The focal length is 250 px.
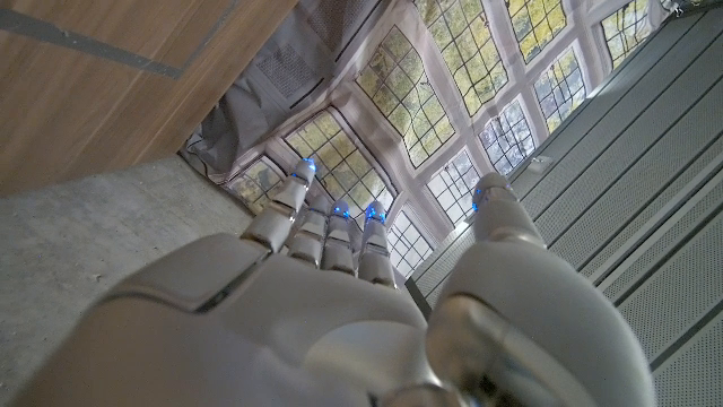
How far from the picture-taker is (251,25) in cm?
53.2

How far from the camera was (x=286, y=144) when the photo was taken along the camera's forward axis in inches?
27.89

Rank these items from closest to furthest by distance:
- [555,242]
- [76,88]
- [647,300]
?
[76,88] → [647,300] → [555,242]

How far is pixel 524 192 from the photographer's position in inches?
70.11

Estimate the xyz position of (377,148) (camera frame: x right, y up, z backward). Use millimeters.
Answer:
(33, 170, -725)

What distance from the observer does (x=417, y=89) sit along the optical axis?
27.46 inches

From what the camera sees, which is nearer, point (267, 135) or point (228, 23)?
point (228, 23)

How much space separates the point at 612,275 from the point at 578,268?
0.421 ft

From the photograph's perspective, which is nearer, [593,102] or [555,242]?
[555,242]

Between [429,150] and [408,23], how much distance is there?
324mm

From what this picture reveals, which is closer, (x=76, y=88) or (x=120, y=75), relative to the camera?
(x=76, y=88)

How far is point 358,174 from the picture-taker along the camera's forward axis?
72.8 centimetres

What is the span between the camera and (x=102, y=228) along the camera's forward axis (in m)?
0.397

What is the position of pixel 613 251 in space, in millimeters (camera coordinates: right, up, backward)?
(1169, -171, -1186)

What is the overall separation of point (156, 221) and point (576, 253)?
1.712 metres

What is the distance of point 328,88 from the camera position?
0.717 m

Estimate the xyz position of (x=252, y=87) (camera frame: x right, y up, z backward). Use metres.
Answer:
(-0.312, 0.316, -0.689)

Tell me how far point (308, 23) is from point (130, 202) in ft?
1.884

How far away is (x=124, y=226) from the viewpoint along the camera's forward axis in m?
0.433

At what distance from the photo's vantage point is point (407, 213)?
2.854 ft

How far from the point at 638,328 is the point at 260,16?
157.4cm

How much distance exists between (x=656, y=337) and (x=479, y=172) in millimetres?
879

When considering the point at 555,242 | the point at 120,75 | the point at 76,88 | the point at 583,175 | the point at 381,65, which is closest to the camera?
the point at 76,88
